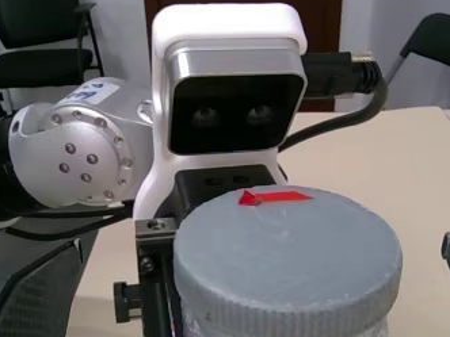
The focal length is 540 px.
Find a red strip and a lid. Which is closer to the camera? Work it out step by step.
Red strip: at (250, 199), depth: about 12.2 cm
Lid: at (294, 271), depth: about 9.8 cm
Depths: 9.8 < 12.2
Closer: lid
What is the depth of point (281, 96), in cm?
17.1
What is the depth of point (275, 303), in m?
0.090
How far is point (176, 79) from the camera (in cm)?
15.6
